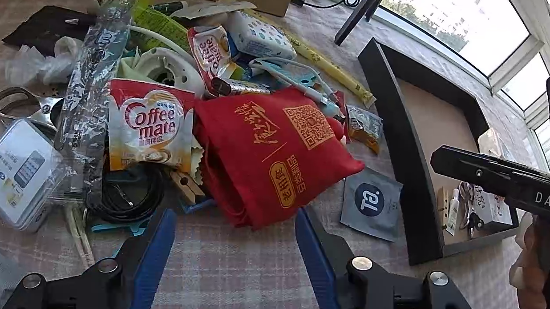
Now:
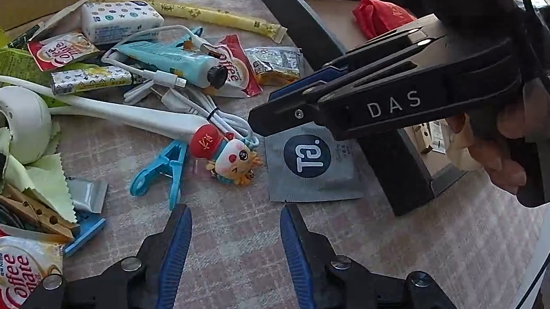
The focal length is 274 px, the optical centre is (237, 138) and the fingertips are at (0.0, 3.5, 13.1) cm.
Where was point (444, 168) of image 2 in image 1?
[452, 243]
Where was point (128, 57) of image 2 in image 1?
[268, 74]
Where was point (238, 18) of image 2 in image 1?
[345, 76]
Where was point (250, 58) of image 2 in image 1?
[350, 113]
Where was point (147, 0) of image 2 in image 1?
[281, 29]
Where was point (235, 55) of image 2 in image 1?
[340, 107]
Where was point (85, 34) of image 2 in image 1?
[234, 37]
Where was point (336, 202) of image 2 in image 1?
[378, 240]
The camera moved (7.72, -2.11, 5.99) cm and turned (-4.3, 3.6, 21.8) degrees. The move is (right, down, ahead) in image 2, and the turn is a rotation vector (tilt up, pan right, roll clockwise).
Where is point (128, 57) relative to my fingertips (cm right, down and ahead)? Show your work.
Same point in image 1: (268, 74)
Lens distortion: too large to triangulate
Depth ≈ 21.9 cm
Right of the camera ≈ -9.5 cm
Down from the camera ≈ -7.2 cm
Offset = (right, down, depth) − fingertips = (-9.5, -7.2, 21.9) − (0.0, 3.5, 13.1) = (-9.5, -10.7, 8.8) cm
Is that point where the fingertips would close? no
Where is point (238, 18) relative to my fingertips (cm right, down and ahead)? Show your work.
Same point in image 1: (345, 76)
Lens distortion: too large to triangulate
Depth ≈ 27.7 cm
Right of the camera ≈ 0.2 cm
Down from the camera ≈ -13.1 cm
Offset = (right, down, depth) − fingertips = (0.2, -13.1, 27.7) − (0.0, 3.5, 13.1) = (0.2, -16.6, 14.6) cm
Is that point where the fingertips would close? no
